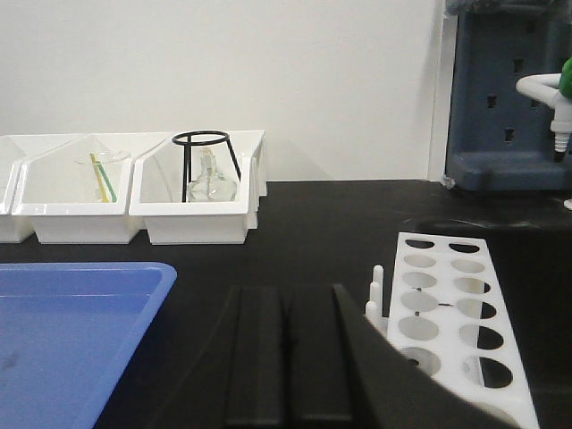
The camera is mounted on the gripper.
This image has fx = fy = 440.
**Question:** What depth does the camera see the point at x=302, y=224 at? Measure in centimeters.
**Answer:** 63.3 cm

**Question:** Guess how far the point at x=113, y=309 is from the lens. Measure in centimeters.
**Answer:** 44.9 cm

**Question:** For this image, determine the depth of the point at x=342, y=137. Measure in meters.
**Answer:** 0.785 m

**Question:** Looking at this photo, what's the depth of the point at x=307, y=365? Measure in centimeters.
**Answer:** 8.1 cm

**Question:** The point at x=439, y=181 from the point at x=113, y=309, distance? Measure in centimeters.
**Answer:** 56.6 cm

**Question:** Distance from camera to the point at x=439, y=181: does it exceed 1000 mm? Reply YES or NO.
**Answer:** NO

